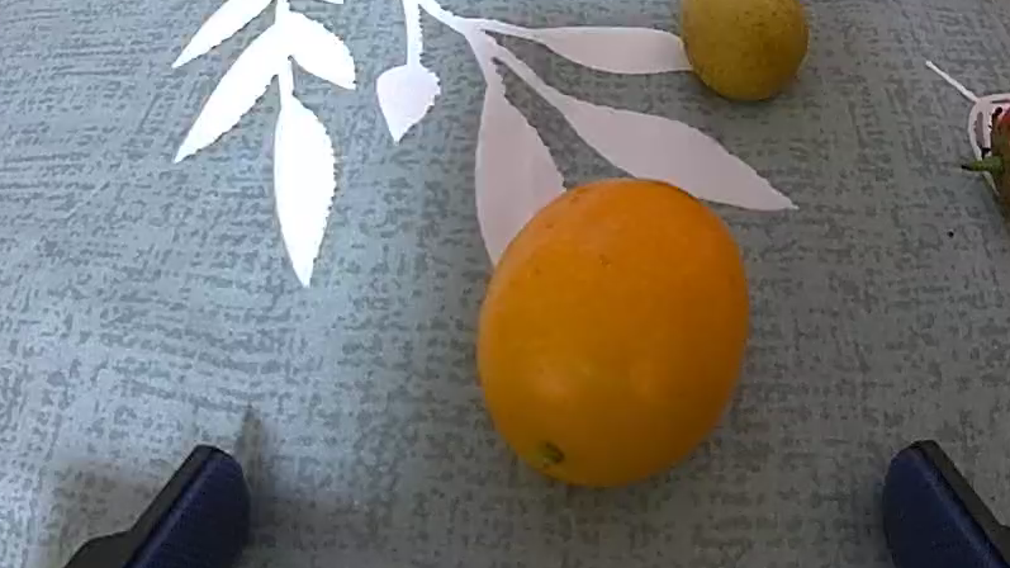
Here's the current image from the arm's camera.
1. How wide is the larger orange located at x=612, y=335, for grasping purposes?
Roughly 36 millimeters.
